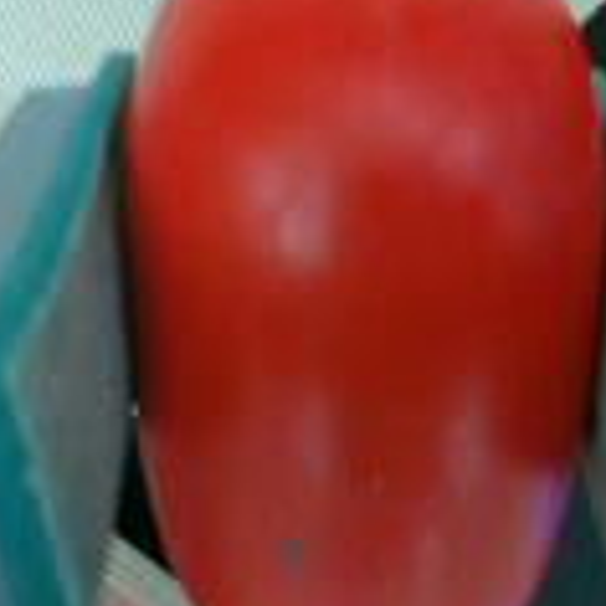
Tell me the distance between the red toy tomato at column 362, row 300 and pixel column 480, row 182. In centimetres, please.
1.4cm

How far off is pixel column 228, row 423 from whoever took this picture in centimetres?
6.8cm

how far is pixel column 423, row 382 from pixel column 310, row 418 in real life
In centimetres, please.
1.2cm

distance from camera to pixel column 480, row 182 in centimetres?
6.1cm

